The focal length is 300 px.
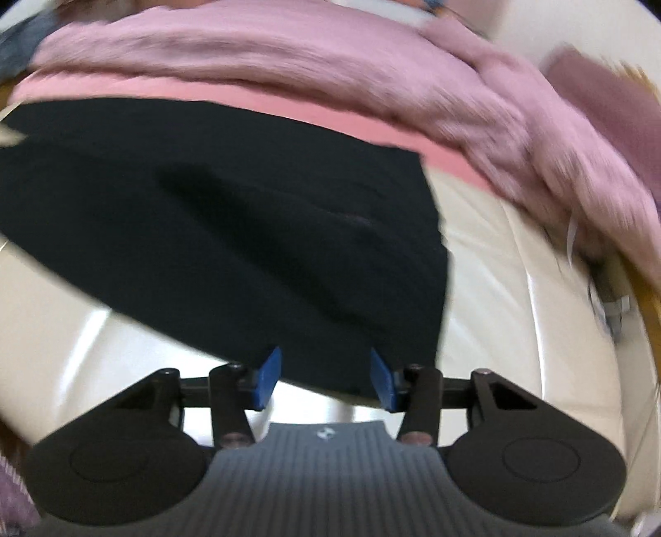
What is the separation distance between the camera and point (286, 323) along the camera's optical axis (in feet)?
0.736

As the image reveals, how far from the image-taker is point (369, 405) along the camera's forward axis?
0.683ft

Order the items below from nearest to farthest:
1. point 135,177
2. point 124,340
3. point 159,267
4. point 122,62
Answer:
point 124,340 < point 159,267 < point 135,177 < point 122,62

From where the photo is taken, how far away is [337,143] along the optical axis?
1.260 feet

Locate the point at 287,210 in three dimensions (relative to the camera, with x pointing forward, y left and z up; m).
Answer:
(0.248, 0.031, 0.055)

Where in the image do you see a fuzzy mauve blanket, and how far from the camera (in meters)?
[288, 49], 0.409 meters

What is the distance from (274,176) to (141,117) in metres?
0.249

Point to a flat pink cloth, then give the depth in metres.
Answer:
(247, 95), 0.431 metres

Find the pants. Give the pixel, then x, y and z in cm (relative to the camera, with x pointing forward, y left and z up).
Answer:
[206,227], at (24.7, 10.1, 4.3)

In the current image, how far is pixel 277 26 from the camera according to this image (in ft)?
1.934

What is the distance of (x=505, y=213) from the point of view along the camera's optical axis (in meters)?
0.396

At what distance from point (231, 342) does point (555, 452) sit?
0.202 metres

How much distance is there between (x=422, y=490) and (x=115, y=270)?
266 millimetres

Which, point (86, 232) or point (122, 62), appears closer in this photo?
point (86, 232)

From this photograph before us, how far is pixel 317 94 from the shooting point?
0.445m

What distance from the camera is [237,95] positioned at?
429mm

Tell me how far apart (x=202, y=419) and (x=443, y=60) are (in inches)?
45.70

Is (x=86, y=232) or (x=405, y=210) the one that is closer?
(x=86, y=232)

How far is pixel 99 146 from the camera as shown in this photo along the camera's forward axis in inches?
11.61

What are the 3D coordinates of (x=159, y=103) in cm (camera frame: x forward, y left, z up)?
(37.7, 26.0, 27.5)
